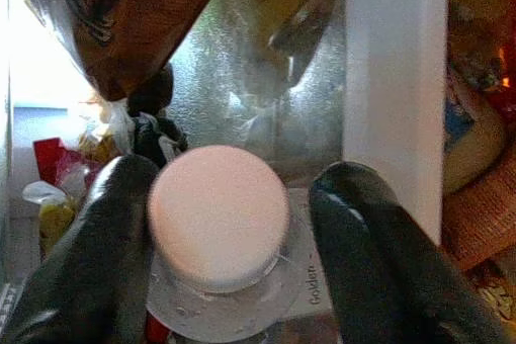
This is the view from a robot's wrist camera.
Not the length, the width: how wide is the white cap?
29 mm.
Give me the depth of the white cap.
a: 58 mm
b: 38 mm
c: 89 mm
c
